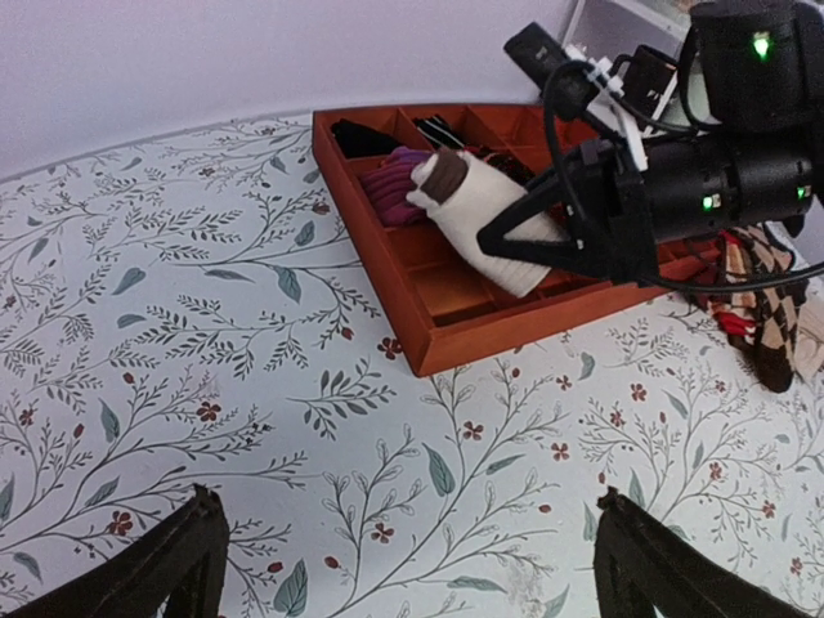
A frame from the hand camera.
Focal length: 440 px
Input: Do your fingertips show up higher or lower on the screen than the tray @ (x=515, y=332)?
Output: In the photo, the fingertips appear lower than the tray @ (x=515, y=332).
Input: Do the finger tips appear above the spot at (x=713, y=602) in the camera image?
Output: Yes.
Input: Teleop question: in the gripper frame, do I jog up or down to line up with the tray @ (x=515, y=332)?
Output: The gripper should go down.
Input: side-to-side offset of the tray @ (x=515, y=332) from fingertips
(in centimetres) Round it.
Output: I'd say 7 cm right.
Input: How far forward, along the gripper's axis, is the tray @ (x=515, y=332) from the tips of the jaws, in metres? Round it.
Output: Close to 0.20 m.
